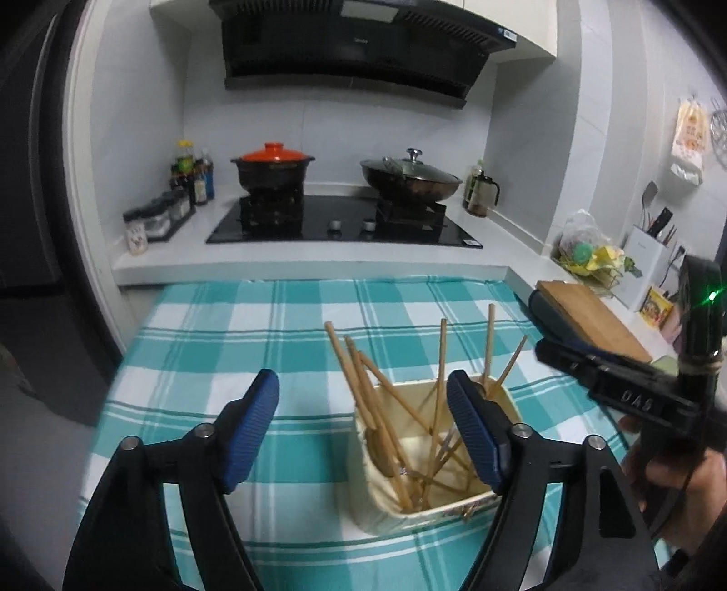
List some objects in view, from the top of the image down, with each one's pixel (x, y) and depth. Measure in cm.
1. black pot with orange lid: [275, 167]; 66.1 cm
2. seasoning jar: [181, 206]; 70.3 cm
3. black gas stove: [294, 216]; 76.0 cm
4. seasoning jar: [155, 216]; 55.8 cm
5. seasoning jar: [136, 235]; 50.8 cm
6. wooden cutting board: [595, 323]; 45.8 cm
7. wooden chopstick: [348, 371]; 22.8 cm

